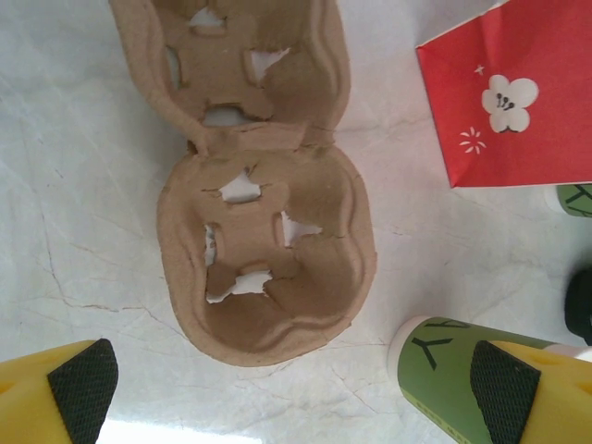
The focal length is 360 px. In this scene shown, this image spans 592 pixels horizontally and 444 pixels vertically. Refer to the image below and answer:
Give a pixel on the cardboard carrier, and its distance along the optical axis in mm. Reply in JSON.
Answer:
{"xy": [268, 268], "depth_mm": 215}

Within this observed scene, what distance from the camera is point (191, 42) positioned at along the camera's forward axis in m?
0.184

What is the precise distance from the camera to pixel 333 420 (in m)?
0.245

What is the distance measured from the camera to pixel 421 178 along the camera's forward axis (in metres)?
0.268

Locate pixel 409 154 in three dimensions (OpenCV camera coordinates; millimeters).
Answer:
(85, -49, 261)

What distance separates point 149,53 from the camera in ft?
0.428

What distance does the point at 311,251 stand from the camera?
0.696ft

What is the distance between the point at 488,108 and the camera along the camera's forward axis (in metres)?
0.229

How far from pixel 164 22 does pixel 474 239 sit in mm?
271

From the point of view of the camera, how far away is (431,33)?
0.866ft

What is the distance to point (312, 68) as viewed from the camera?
0.593ft

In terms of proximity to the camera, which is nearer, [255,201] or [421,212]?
[255,201]

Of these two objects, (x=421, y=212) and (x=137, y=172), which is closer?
(x=137, y=172)

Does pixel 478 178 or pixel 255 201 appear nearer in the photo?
pixel 255 201

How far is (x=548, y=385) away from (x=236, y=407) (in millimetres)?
183

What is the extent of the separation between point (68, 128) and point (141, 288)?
0.084 meters

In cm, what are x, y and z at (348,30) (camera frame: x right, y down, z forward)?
(3.7, -12.4, 23.2)

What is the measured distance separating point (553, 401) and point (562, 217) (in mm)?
367
